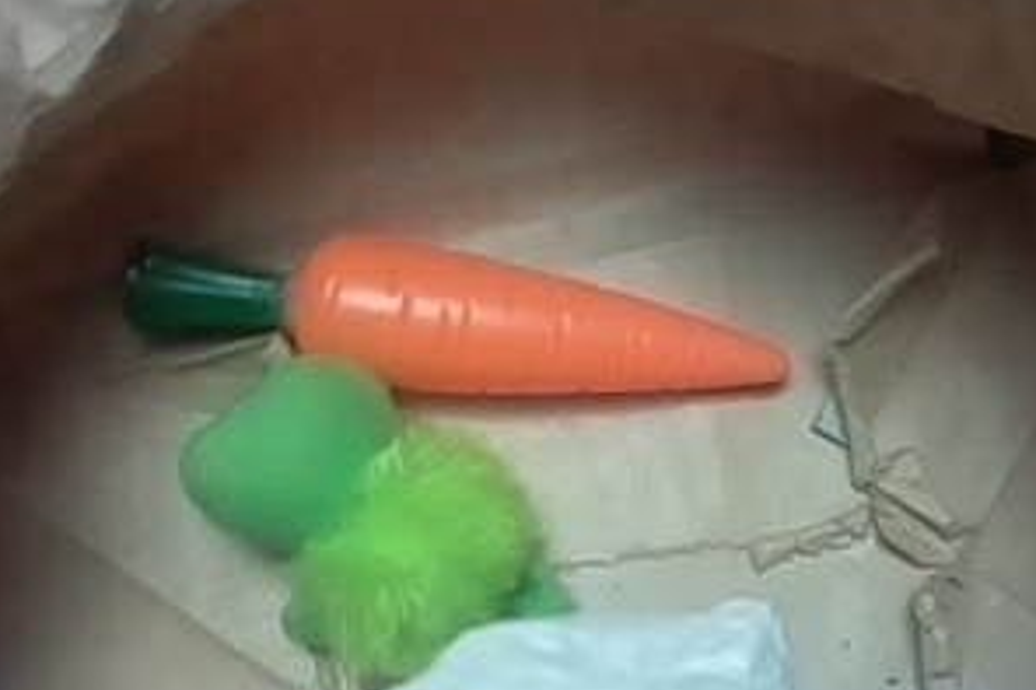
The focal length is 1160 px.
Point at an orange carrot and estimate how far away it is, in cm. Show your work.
Pixel: (526, 316)
Opposite edges: (289, 294), (760, 388)
Apparent span = √((760 - 289)² + (388 - 294)²) = 480 px
Physical span ≈ 10.4 cm
Distance from the camera = focal length · physical span / apparent span = 1160 · 10.4 / 480 = 25.1 cm
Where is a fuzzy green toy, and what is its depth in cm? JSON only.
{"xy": [414, 551], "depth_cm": 21.9}
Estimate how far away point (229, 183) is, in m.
0.263
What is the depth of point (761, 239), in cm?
25.9
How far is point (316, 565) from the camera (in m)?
0.226
